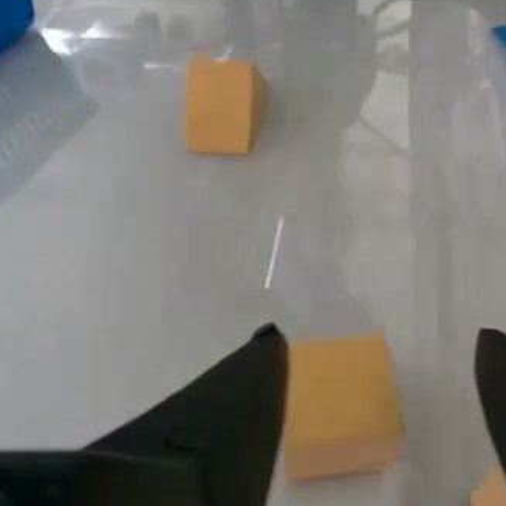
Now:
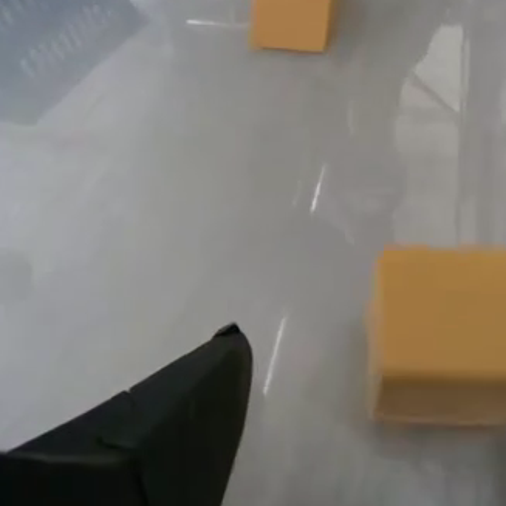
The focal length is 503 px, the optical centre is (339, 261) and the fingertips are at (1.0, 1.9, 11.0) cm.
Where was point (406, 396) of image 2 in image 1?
[307, 459]
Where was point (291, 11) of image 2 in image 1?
[219, 120]
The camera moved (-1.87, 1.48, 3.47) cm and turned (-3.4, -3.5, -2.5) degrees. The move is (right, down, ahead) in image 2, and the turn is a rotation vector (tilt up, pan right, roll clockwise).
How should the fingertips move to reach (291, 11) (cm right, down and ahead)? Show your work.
In image 1: (219, 120)
Lens distortion: small
Without the rotation = (219, 120) rotated by (3.4, 3.5, 2.5) degrees = (256, 85)
Parallax in y = 85 − 11 = 74 px
Pixels from centre = 85 − 261 = -176 px
Depth = (focal length × move down − pixels from centre × move ahead) / parallax = (503 × 1.48 − (-176) × 3.47) / 74 = (744.44 − (-610.72)) / 74 = 1355.16 / 74 = 18.3 cm
Right of the camera = (x − centre x) × depth / focal length = (291 − 339) × 18.3 / 503 = -1.7 cm
Down from the camera = (y − centre y) × depth / focal length = (11 − 261) × 18.3 / 503 = -9.1 cm
From the fingertips = (right, down, depth) − fingertips = (-1.7, -9.1, 18.3) − (1.0, 1.9, 11.0) = (-2.7, -11.0, 7.3) cm
Is that point where the fingertips would close? no
